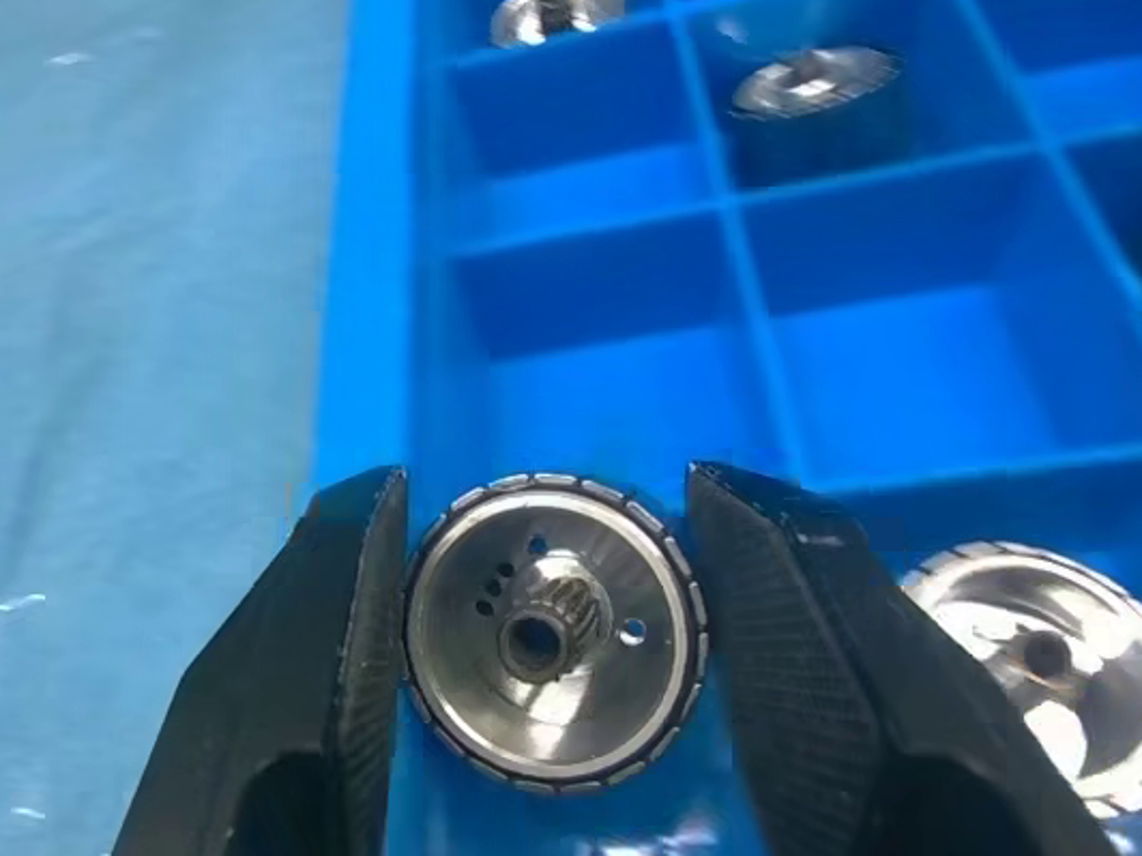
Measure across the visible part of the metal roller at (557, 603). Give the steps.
Physical size ~ 3.8 cm
Opposite edges: (557, 475), (557, 790)
Size in the image = 790 - 475 = 315 px
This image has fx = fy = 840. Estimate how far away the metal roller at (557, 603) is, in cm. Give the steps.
Distance from the camera = focal length * physical size / size in the image = 840 * 3.8 / 315 = 10.1 cm
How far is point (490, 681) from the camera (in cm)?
10.6
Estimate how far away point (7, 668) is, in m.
0.188
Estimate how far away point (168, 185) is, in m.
0.272
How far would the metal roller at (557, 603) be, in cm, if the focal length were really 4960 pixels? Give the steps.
Distance from the camera = focal length * physical size / size in the image = 4960 * 3.8 / 315 = 59.8 cm
